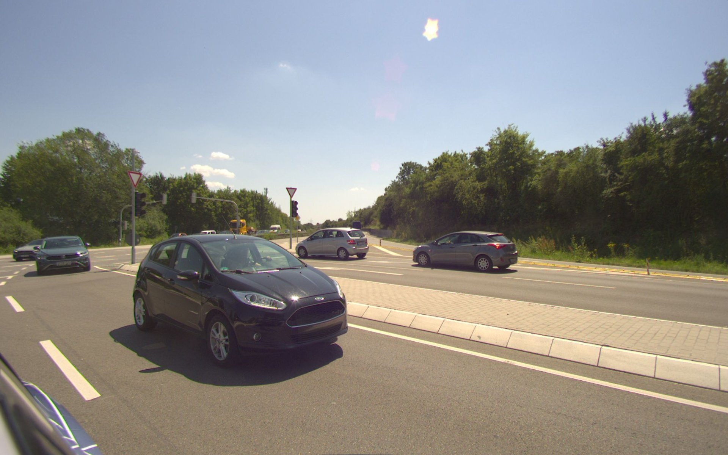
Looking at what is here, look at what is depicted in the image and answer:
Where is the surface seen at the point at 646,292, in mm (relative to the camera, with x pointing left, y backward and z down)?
(-6876, -9038, 1529)

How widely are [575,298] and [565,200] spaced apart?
21.4 metres

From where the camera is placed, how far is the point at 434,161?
149ft

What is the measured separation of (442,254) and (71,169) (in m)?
52.4

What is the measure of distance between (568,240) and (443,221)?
1777 cm

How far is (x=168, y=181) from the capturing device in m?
76.2

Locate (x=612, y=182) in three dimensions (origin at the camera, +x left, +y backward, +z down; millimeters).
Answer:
(-16893, -25152, -2785)

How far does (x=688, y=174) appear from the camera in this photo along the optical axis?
813 inches

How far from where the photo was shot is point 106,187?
5032 centimetres

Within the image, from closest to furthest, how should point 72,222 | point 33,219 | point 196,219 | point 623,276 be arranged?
point 623,276 < point 33,219 < point 72,222 < point 196,219

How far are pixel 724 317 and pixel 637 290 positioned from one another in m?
3.23

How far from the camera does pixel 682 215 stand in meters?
22.5

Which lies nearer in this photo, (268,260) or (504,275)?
(268,260)

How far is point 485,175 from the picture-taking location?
1419 inches

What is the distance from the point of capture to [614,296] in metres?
8.35

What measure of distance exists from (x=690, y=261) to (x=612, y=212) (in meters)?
6.14

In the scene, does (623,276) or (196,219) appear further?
(196,219)

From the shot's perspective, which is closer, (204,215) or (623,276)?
(623,276)

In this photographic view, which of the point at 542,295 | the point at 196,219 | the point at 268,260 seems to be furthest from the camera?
the point at 196,219

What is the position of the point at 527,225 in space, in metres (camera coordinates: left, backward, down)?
(-13.85, -31.02, -0.04)

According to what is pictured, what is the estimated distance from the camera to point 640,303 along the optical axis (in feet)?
24.5

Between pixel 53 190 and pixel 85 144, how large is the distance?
8.24 metres

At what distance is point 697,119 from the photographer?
21648 mm
